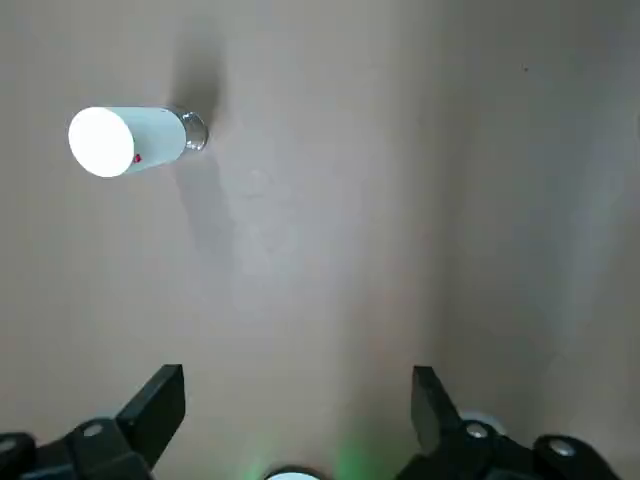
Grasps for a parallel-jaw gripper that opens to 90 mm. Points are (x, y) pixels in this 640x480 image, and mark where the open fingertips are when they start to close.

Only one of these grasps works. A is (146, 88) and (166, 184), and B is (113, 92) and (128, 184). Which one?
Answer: B

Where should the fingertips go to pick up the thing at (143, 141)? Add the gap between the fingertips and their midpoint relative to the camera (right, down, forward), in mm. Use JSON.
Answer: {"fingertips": [[110, 95], [131, 182]], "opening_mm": 80, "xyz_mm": [-188, -99, 361]}

